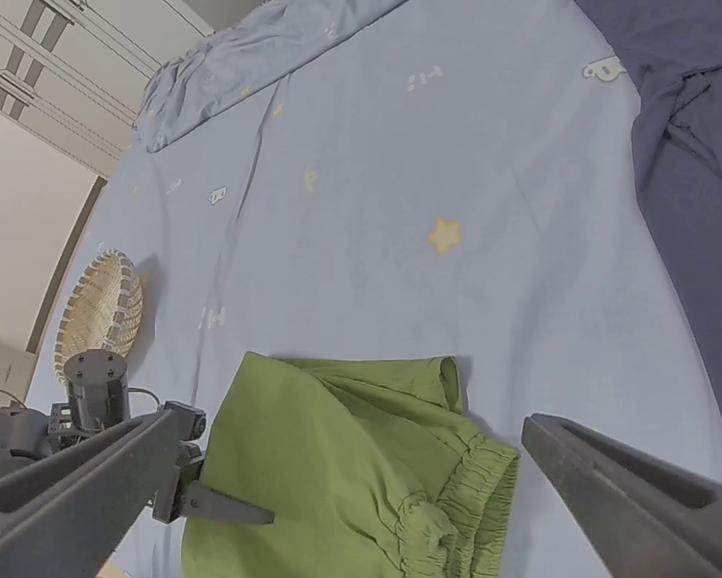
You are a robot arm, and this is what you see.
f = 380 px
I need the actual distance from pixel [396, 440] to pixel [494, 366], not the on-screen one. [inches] Around 3.6 in, point to point.
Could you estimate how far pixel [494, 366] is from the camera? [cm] Its depth is about 28.3 cm.
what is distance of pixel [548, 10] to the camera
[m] Maybe 0.364 m.
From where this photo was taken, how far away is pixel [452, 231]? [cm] Looks like 34.6 cm.
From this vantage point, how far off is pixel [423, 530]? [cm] I'd say 20.8 cm.
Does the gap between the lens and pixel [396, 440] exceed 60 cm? Nope.
